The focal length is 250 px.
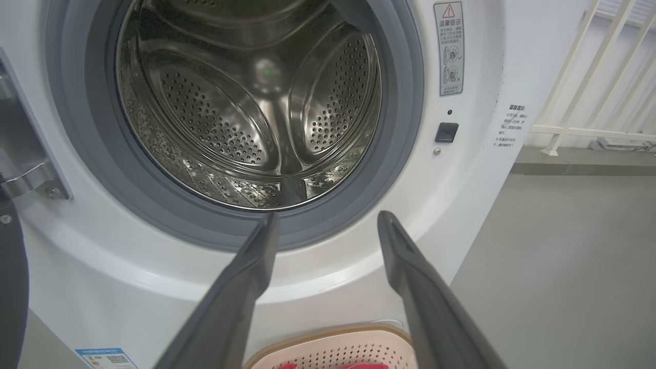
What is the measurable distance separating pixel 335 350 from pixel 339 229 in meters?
0.236

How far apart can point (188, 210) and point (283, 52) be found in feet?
1.094

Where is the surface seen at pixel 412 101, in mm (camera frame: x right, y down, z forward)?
(84, -74, 247)

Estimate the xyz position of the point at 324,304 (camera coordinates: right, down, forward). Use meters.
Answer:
(-0.003, 0.191, 0.372)

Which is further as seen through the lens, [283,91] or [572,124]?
[572,124]

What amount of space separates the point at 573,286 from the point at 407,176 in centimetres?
76.6

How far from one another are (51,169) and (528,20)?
456 mm

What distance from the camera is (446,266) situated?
14.72 inches

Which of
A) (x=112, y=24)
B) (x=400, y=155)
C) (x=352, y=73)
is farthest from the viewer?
(x=352, y=73)

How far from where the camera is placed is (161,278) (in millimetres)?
312

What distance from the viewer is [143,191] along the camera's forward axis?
25.8 cm

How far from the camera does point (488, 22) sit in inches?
8.40

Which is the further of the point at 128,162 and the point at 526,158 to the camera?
the point at 526,158

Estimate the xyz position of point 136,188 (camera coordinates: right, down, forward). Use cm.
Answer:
(-19.3, 1.2, 25.1)

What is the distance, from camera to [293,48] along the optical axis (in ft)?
1.534

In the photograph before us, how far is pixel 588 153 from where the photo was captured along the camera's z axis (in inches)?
50.08

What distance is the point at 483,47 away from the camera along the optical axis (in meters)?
0.228

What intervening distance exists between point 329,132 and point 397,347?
17.15 inches

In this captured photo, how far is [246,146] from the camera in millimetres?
575

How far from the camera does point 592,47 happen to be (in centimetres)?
102.8

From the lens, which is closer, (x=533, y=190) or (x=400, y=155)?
(x=400, y=155)

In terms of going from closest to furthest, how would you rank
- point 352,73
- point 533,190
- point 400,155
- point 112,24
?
point 112,24 → point 400,155 → point 352,73 → point 533,190

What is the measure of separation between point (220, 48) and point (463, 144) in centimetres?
44.2
